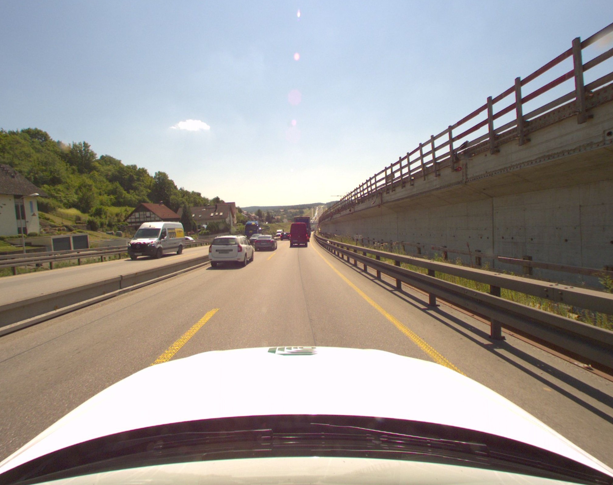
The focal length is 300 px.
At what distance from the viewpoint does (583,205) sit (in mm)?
7945

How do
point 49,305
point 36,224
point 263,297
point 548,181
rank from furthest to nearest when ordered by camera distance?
point 36,224 > point 548,181 > point 263,297 > point 49,305

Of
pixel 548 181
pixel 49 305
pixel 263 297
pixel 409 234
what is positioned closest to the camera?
pixel 49 305

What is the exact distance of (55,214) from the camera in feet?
189

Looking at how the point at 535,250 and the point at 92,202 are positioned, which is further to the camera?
the point at 92,202

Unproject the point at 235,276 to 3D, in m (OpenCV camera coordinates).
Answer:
(-2.68, 1.25, 10.88)

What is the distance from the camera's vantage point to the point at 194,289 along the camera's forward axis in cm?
832

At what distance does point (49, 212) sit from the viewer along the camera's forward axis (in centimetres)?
5739

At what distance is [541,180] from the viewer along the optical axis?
8589 mm

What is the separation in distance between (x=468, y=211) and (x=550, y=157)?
17.5ft

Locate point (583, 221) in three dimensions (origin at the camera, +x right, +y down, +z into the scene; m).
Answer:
(6.98, -0.53, 7.99)

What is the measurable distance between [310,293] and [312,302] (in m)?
1.19

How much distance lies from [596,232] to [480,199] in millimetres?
4480

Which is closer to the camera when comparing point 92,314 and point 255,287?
point 92,314

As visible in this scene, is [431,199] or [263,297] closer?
[263,297]

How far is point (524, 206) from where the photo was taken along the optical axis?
9.80 m

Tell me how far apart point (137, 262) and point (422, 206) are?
17.0 meters

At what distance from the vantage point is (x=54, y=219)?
54.6m

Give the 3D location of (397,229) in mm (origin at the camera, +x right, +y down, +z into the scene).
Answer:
(6309, -901, 21329)

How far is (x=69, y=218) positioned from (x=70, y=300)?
67.7 m

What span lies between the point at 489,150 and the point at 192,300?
9.62m

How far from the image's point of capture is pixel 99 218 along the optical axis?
66.4m

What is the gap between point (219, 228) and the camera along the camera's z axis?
74.5m
